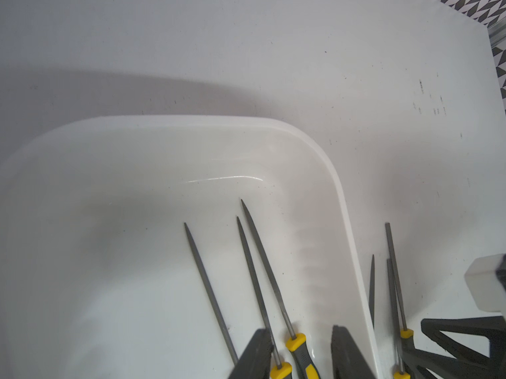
1. Gripper needs to face the handle at (x=297, y=345). What's the shift across and up/down? Round it.
1 centimeter right and 10 centimeters down should do it.
2. If the end effector travels 8 centimeters straight along where it's pointed, does it stop short of the handle at (x=297, y=345)? Yes or no?
no
